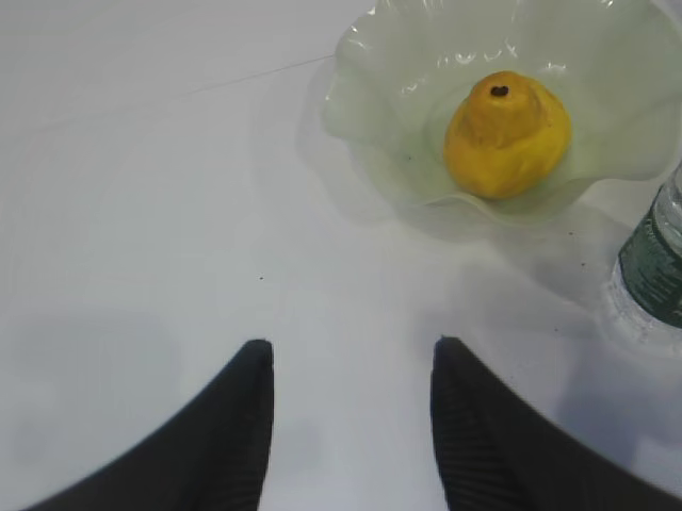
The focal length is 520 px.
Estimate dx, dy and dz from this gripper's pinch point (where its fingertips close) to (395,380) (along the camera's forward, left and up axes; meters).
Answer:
(0.174, -0.028, -0.048)

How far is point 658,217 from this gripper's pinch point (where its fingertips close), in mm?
179

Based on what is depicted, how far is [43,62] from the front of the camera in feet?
1.663

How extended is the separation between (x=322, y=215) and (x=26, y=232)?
0.229 metres

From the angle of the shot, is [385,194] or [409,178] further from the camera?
[409,178]

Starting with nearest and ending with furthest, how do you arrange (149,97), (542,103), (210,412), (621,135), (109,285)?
(210,412), (542,103), (621,135), (109,285), (149,97)

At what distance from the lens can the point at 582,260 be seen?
0.313 metres

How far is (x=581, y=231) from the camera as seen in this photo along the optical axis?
0.322 m

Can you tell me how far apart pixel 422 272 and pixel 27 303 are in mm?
272

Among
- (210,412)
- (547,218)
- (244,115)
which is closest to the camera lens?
(210,412)

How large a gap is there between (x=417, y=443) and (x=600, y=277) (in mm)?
142

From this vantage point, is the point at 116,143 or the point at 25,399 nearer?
the point at 25,399

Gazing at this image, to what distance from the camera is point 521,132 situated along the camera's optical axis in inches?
11.35

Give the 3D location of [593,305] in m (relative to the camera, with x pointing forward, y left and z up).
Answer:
(0.298, -0.142, -0.038)

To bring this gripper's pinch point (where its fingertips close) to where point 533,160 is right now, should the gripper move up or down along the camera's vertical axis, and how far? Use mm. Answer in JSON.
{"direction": "up", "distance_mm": 77}

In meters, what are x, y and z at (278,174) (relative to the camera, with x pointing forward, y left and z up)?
(0.387, 0.047, 0.048)

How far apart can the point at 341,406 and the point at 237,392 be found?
0.212 m

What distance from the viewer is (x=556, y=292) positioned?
0.306 meters

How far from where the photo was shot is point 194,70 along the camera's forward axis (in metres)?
0.462

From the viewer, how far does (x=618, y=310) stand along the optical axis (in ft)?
0.950

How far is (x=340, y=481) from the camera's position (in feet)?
0.899

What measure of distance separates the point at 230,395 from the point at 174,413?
0.243 metres

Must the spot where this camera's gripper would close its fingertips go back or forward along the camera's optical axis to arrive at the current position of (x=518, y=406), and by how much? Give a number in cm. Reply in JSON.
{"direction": "back", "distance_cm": 3.2}

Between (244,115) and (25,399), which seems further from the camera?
(244,115)

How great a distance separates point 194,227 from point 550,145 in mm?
241

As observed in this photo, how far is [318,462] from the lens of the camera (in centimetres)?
28.0

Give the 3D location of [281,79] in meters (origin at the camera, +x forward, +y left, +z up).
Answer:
(0.437, 0.050, 0.132)
